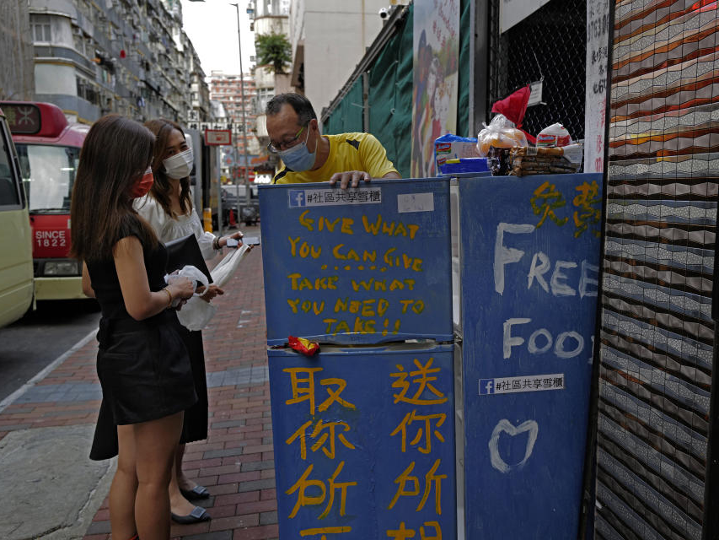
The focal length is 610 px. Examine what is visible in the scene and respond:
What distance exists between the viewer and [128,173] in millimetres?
2325

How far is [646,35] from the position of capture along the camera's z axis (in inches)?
78.4

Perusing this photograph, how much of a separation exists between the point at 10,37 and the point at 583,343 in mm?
23734

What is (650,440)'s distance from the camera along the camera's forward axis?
6.61 ft

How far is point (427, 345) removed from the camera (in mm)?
2315

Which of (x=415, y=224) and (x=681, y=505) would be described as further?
(x=415, y=224)

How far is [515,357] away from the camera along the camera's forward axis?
7.57ft

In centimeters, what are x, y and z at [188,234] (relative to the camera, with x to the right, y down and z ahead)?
(-87, -18, 312)

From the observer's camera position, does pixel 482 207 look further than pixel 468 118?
No

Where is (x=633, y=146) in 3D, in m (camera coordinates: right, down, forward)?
(0.93, -0.42, 2.07)

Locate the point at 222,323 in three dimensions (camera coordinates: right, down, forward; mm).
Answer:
(-1872, 729, 8372)

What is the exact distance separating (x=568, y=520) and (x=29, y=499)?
9.54 feet

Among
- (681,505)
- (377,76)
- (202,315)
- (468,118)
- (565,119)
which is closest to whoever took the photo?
(681,505)

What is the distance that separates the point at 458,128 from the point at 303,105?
90.5 inches

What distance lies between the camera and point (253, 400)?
5.10m

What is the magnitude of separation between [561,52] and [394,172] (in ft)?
5.93

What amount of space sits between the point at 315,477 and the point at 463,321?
2.69 feet

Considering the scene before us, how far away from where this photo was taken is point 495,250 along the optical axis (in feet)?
7.40

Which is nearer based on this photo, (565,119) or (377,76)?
(565,119)

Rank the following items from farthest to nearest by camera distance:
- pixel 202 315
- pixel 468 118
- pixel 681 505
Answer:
pixel 468 118
pixel 202 315
pixel 681 505

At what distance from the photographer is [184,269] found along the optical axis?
263 centimetres

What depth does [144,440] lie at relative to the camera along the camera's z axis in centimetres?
243

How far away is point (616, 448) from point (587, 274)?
0.64m
